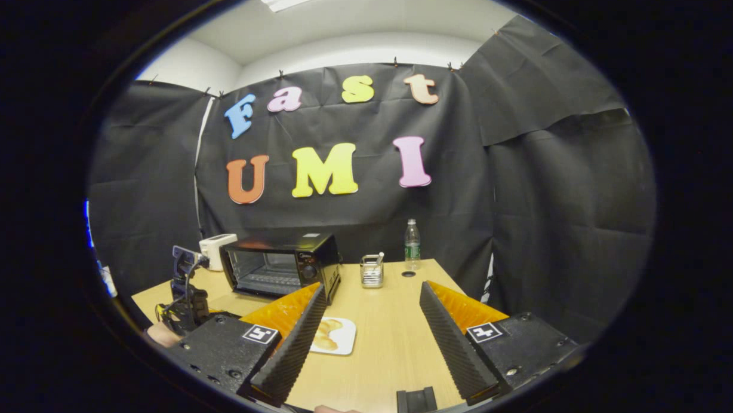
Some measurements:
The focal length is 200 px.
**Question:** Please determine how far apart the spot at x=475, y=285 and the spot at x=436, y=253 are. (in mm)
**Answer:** Just about 376 mm.

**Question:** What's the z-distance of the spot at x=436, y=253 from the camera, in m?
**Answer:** It's about 0.939 m away.

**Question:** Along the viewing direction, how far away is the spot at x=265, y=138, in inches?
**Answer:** It's about 39.7 in away.

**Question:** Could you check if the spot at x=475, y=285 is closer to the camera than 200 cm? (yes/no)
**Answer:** yes

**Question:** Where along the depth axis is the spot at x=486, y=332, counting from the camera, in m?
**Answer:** The spot at x=486, y=332 sits about 0.058 m away.

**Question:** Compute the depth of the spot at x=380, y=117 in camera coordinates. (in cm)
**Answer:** 99.8 cm from the camera.

